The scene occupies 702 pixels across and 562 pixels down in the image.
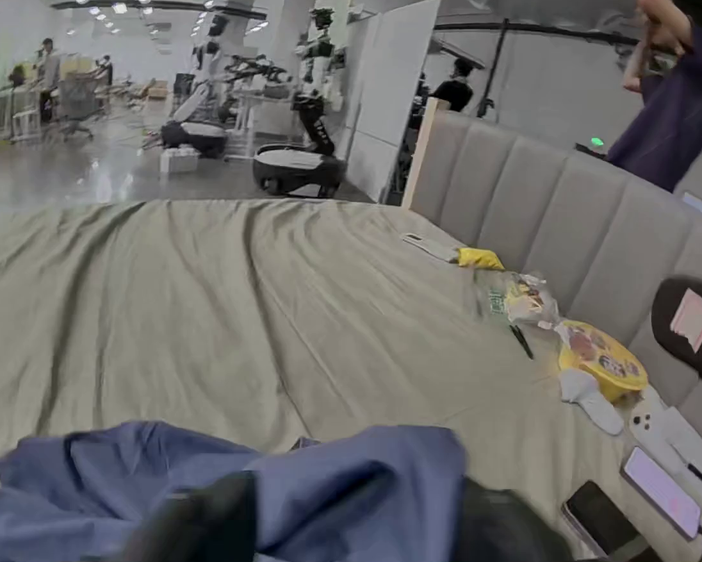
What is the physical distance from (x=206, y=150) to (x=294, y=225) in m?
3.222

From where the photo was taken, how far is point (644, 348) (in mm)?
565

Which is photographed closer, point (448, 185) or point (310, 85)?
point (448, 185)

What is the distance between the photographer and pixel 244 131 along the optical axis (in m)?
4.255

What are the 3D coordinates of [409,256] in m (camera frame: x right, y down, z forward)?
(0.133, -0.058, 0.823)

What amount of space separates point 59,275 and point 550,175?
99.0 cm

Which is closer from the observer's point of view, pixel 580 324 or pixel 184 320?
pixel 184 320

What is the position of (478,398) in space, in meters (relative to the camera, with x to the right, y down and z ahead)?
(0.167, 0.151, 0.439)

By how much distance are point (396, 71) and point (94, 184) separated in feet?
8.619

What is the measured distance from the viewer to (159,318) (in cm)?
42.8

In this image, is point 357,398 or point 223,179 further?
point 223,179

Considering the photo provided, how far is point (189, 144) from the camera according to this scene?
3.342m

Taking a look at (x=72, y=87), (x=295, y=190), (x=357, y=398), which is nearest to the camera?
(x=357, y=398)

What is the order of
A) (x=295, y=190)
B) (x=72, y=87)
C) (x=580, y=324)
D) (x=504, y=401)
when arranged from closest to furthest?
1. (x=504, y=401)
2. (x=580, y=324)
3. (x=295, y=190)
4. (x=72, y=87)

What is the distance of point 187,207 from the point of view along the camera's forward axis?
808 millimetres

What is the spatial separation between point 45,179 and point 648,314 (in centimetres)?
392.6

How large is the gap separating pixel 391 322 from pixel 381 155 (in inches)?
102.46

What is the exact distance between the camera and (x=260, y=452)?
0.298 m

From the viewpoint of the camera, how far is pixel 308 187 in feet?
9.152

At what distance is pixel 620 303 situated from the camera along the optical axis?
2.021 ft

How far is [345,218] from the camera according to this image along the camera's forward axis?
968mm

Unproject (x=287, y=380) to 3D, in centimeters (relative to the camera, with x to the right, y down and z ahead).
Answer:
(-7.1, 11.0, 39.2)

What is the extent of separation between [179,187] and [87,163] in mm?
1473
